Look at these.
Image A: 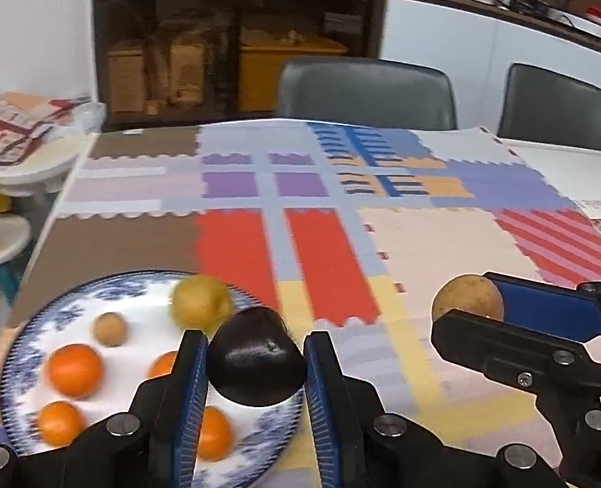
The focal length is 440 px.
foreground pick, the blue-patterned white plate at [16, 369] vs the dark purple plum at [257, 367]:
The dark purple plum.
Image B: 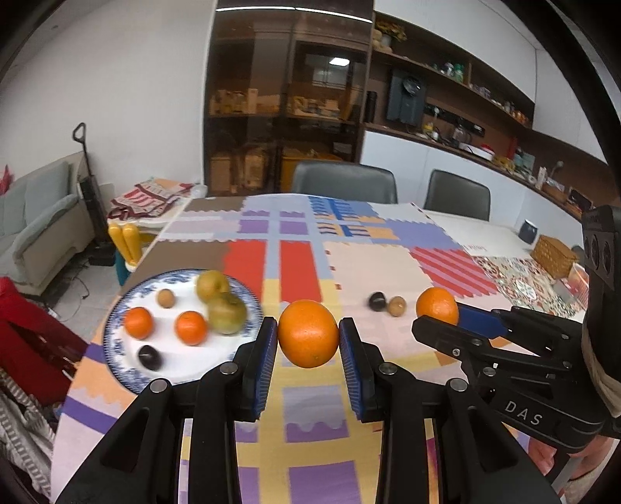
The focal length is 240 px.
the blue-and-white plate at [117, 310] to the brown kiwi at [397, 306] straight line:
39 centimeters.
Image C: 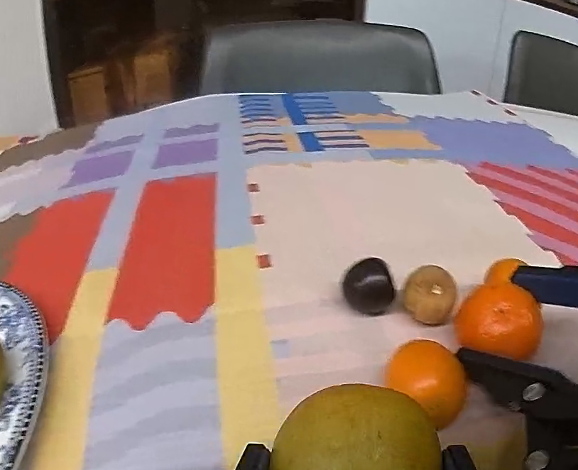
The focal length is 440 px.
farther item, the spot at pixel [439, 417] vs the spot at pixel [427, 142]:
The spot at pixel [427, 142].
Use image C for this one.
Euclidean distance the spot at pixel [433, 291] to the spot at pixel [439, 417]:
7 centimeters.
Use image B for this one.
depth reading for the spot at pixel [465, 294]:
38 centimeters.
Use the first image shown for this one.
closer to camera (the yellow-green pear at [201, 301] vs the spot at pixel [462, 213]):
The yellow-green pear at [201, 301].
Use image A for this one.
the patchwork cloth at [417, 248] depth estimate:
46 centimeters.
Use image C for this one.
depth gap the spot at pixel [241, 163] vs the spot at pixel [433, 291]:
19 centimeters.
